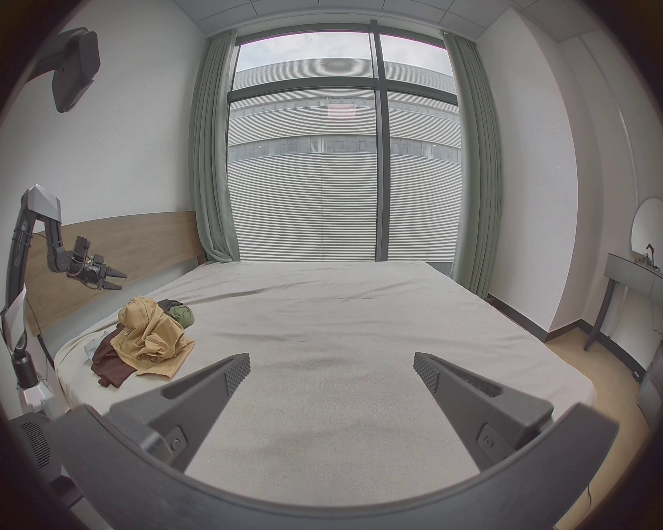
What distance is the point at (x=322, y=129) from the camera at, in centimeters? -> 133.4 centimeters
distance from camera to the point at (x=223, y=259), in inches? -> 56.7 inches
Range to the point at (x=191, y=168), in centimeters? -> 119.3 centimeters
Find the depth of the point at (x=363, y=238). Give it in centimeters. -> 160.7 centimeters
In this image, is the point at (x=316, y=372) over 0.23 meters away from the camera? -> yes
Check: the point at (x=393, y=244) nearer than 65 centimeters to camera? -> no
